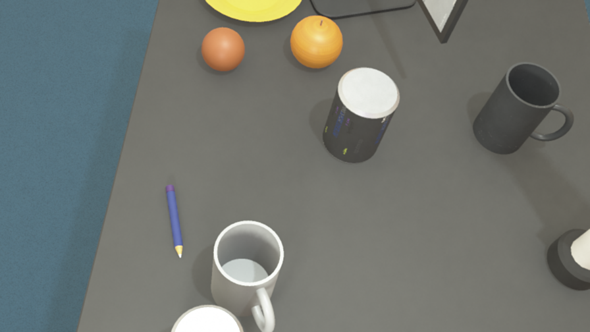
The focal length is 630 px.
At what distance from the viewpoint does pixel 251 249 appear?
0.699m

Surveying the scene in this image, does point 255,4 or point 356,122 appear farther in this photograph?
point 255,4

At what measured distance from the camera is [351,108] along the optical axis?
72.4 cm

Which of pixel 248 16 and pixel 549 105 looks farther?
pixel 248 16

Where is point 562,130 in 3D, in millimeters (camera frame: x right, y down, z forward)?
(346, -46, 817)

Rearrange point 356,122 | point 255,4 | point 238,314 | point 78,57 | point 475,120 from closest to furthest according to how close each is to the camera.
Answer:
point 238,314
point 356,122
point 475,120
point 255,4
point 78,57

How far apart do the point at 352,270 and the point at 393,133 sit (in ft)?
0.686

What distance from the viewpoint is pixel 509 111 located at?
2.590ft

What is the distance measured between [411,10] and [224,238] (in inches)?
20.40

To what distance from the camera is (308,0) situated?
95.2 cm

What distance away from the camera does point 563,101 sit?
36.32 inches

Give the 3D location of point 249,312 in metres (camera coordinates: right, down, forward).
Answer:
(-0.050, 0.159, 0.684)

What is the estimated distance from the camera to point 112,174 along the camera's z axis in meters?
1.712

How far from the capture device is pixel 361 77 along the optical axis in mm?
747

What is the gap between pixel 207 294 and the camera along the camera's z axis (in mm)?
700

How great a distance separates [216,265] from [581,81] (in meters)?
0.645

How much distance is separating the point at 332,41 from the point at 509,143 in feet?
0.885
